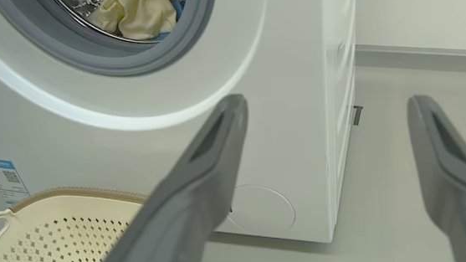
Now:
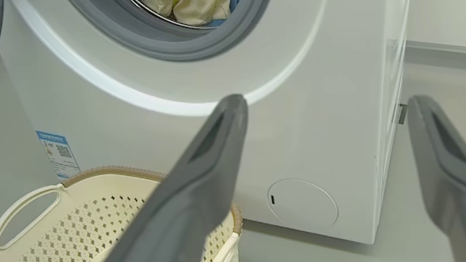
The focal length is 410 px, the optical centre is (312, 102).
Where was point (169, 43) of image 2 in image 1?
[115, 58]
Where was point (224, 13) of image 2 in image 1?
[171, 26]
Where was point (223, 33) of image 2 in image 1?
[168, 45]
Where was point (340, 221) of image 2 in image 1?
[298, 223]
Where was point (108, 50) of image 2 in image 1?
[52, 69]
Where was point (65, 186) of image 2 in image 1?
[14, 211]
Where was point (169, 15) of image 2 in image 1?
[114, 31]
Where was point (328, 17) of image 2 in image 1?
[269, 25]
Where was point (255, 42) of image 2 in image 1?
[201, 52]
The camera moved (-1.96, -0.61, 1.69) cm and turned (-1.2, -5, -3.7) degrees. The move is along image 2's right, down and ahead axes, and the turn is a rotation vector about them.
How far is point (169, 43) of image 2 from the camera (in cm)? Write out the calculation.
Same point in image 1: (115, 58)
Lens distortion: small
With the camera's turn undone = (115, 58) rotated by (1.2, 5, 3.7) degrees = (160, 40)
Disparity in x = 160 - 169 = -9 px, too small to triangulate
Depth ≈ 54.9 cm
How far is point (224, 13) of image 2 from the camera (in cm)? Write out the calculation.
Same point in image 1: (171, 26)
Lens distortion: small
With the camera's turn undone = (171, 26) rotated by (1.2, 5, 3.7) degrees = (215, 11)
Disparity in x = 215 - 224 = -9 px, too small to triangulate
Depth ≈ 66.2 cm
